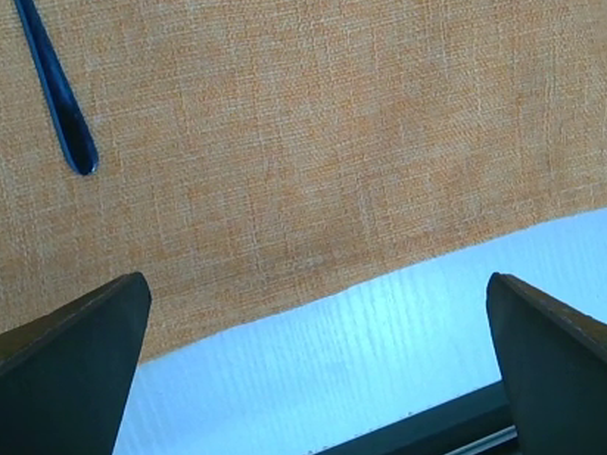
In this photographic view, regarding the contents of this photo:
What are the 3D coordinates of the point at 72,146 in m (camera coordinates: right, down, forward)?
(-0.087, -0.030, 0.219)

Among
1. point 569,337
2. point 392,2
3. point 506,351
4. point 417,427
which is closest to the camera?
point 569,337

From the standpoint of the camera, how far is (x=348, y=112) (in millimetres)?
240

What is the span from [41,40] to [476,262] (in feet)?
0.667

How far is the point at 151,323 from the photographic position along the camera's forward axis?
0.750 feet

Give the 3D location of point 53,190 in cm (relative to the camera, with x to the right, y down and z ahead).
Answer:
(-9.4, -1.4, 21.9)

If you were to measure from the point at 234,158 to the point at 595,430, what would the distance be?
171mm

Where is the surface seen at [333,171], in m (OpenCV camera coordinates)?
(0.013, -0.023, 0.241)

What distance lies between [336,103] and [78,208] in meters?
0.110

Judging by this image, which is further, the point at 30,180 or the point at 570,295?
the point at 570,295

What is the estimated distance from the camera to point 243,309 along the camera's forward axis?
23.6 cm

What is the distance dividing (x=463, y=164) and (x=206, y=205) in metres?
0.112

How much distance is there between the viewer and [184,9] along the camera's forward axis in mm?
220

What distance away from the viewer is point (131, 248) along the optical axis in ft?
0.741

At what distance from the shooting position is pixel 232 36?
0.740ft

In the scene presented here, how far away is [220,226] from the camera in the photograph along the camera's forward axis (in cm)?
23.3

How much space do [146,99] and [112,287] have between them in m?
0.110

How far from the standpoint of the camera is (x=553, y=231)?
0.902 ft

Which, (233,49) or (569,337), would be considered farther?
(233,49)

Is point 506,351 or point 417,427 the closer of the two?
point 506,351

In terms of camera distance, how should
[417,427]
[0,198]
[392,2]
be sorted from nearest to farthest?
[0,198] < [392,2] < [417,427]

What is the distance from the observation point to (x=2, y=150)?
213 millimetres

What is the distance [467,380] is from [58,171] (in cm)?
20.2
